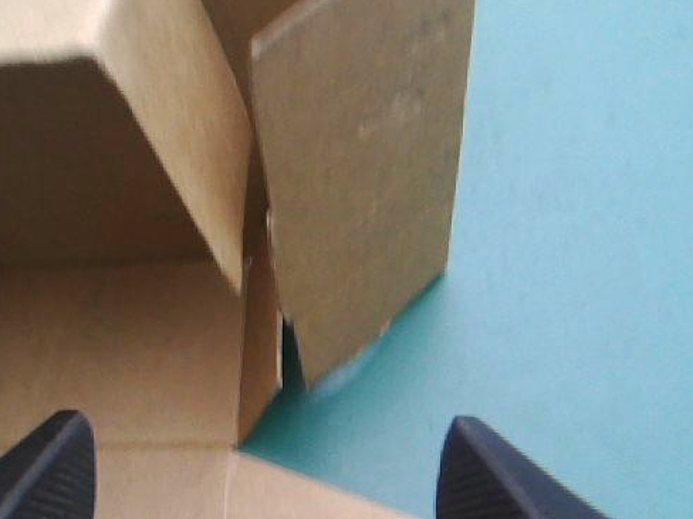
- Where's the narrower strip at (x=359, y=170) relative to you, gripper frame, all three ways?
- Estimate: 0.034 m right, 0.022 m up and 0.140 m forward.
